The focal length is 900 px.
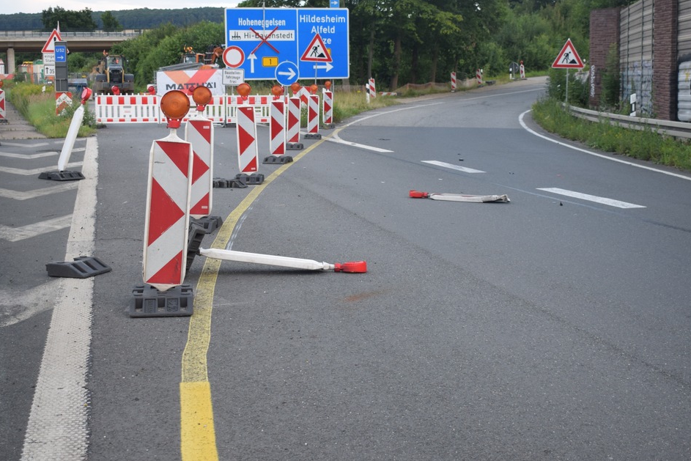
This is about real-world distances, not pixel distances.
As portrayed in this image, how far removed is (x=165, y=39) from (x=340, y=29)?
38.2 metres

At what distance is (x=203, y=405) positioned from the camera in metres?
4.23

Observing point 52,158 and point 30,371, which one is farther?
point 52,158

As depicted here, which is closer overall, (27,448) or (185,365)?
(27,448)

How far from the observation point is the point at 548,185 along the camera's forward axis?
41.9 ft

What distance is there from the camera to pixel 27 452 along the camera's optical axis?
3741 mm

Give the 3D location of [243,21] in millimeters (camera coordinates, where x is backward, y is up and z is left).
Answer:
(-36210, 8462, 4128)

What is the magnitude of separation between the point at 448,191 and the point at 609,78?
15.1 metres

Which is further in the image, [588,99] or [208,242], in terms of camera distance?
[588,99]

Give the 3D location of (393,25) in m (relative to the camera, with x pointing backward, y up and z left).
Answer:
(-55.34, 12.73, -3.00)

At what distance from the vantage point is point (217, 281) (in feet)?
22.1

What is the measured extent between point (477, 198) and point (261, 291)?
5204mm

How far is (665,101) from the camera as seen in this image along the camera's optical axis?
20629mm

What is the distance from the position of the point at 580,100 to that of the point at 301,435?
2690 cm

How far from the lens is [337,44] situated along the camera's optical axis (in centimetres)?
3647

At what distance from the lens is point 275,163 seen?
619 inches

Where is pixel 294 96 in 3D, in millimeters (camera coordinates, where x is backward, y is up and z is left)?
(-21187, 3175, 1197)

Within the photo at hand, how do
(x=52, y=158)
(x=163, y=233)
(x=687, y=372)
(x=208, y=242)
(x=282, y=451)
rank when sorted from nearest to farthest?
(x=282, y=451) → (x=687, y=372) → (x=163, y=233) → (x=208, y=242) → (x=52, y=158)

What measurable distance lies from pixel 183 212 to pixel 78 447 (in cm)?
252

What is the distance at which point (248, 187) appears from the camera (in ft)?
40.3

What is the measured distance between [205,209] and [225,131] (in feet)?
52.2

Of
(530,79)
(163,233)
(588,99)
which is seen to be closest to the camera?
(163,233)

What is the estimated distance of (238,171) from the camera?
14.4 meters
